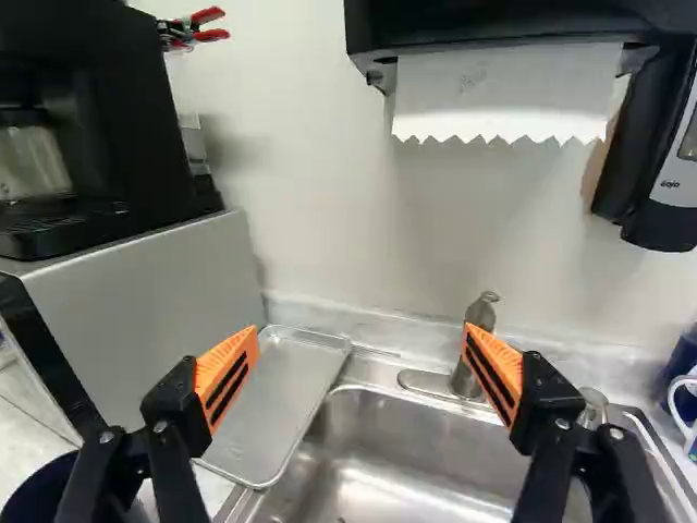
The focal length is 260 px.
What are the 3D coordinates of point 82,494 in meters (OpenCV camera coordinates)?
(-0.090, 0.072, 0.080)

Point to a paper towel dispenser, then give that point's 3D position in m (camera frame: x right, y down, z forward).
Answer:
(490, 24), at (0.110, -0.208, 0.211)

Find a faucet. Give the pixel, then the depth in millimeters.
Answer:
(481,313), 423 millimeters

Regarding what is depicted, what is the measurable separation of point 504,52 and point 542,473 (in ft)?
1.038

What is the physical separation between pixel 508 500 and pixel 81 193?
0.858 m

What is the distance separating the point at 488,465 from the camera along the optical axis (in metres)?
0.471

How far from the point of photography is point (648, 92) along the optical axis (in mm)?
303

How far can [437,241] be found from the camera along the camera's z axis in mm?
511

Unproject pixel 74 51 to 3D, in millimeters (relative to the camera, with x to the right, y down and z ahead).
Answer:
(-331, -258, 282)

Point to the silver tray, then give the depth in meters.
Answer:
[285,399], 0.494 meters

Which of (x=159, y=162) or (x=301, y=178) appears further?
(x=301, y=178)

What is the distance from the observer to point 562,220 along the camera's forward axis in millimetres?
432

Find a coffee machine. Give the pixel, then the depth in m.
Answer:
[82,142], 0.316 m

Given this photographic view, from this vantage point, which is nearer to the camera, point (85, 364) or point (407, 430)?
point (85, 364)

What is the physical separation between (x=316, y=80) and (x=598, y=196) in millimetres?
502

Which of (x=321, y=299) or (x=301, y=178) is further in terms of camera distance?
(x=321, y=299)

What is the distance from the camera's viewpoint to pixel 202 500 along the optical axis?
0.082 m

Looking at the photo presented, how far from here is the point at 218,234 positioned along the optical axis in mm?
485

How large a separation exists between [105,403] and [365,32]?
529 millimetres

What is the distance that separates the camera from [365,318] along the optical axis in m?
0.611

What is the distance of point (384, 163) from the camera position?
19.03 inches
